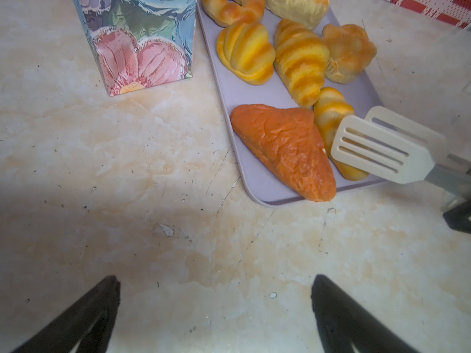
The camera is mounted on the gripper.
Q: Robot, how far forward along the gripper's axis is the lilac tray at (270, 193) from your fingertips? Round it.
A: 14 cm.
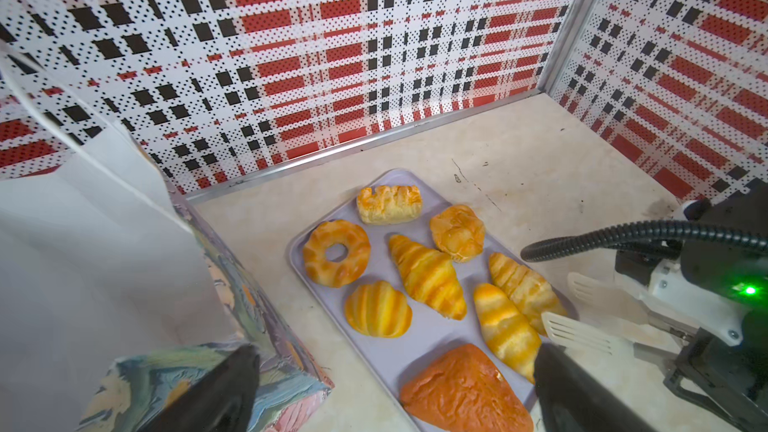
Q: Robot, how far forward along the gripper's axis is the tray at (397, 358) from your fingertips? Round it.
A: 19 cm.
